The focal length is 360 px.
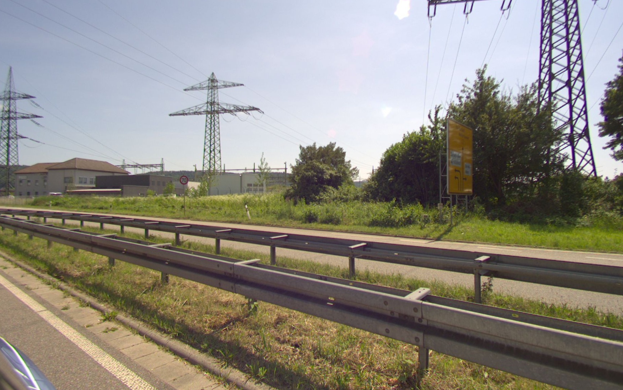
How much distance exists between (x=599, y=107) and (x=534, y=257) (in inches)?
714

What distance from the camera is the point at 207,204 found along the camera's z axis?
34862 mm

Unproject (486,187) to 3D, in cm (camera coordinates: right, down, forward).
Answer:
(1154, -47, 2379)

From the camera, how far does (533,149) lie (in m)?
20.1

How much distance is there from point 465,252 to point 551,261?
222 cm

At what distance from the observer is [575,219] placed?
17914 millimetres

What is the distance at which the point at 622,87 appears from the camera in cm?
2125

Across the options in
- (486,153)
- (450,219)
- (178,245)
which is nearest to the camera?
(178,245)

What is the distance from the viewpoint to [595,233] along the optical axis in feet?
47.8

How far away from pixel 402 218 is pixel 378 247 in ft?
19.5

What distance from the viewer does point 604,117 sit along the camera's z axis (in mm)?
22654

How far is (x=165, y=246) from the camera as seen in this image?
9.78m

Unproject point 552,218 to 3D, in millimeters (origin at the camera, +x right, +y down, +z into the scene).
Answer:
(12474, 1171, 18730)

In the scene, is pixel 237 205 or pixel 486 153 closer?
pixel 486 153

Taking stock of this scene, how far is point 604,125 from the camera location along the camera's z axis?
2416 centimetres

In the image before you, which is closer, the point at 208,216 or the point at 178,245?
the point at 178,245

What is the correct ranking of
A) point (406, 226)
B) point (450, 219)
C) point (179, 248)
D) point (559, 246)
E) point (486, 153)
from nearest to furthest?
point (179, 248) → point (559, 246) → point (406, 226) → point (450, 219) → point (486, 153)

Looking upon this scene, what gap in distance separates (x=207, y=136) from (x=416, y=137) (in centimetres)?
4951

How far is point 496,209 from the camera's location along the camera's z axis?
23056 mm

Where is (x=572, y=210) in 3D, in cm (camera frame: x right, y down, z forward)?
(1407, 84, 1947)

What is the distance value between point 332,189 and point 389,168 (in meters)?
5.50

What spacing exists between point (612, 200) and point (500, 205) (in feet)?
19.8
